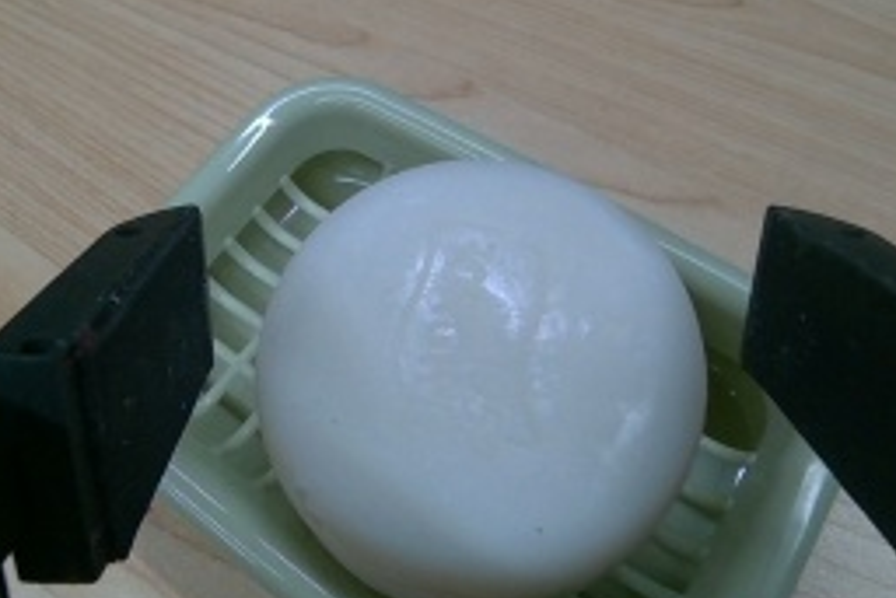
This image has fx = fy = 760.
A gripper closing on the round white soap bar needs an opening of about 6.2 cm.
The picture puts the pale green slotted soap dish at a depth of 11.1 cm.
